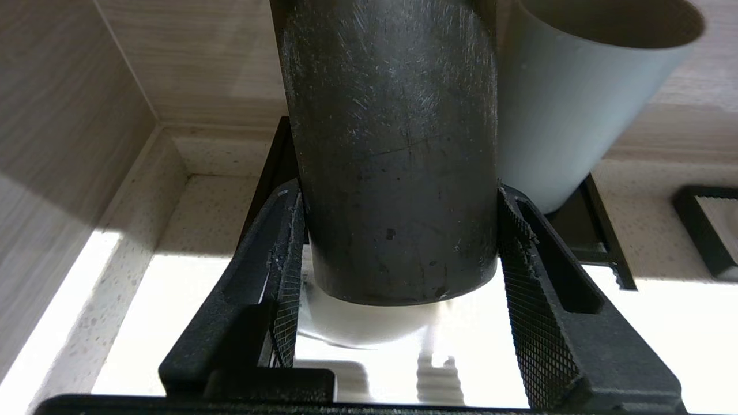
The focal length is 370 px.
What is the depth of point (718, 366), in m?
0.240
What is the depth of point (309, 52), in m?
0.087
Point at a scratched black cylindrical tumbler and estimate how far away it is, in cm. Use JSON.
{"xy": [395, 144], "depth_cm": 8.7}
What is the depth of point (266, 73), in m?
0.257
